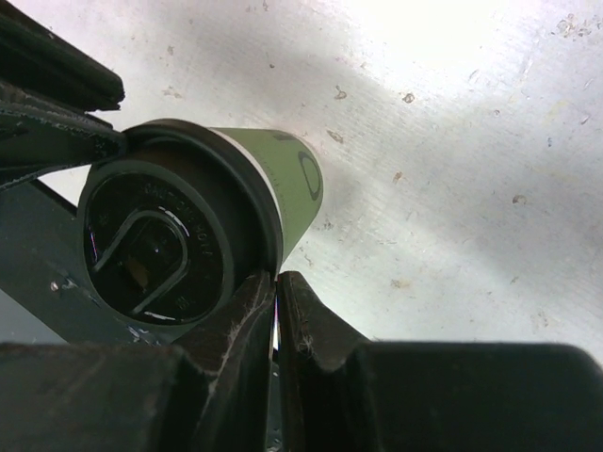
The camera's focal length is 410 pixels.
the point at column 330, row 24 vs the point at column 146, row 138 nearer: the point at column 146, row 138
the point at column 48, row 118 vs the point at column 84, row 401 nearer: the point at column 84, row 401
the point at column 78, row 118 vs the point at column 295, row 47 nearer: the point at column 78, row 118
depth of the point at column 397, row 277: 10.0 inches
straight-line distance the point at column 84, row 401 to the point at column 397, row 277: 9.3 inches
